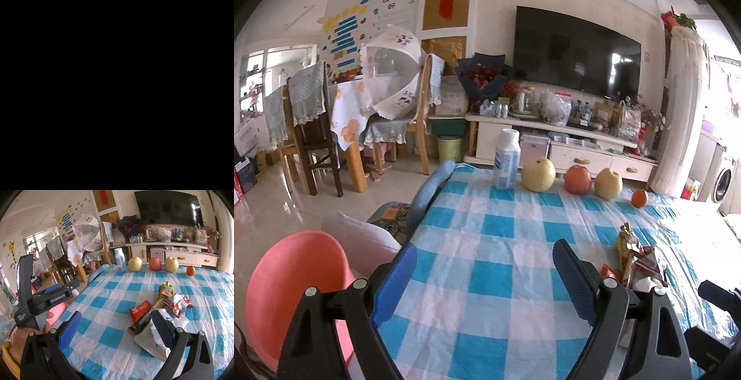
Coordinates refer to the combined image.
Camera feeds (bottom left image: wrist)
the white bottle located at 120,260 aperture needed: 5 centimeters
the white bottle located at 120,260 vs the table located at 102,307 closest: the table
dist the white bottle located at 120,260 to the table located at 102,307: 28 centimeters
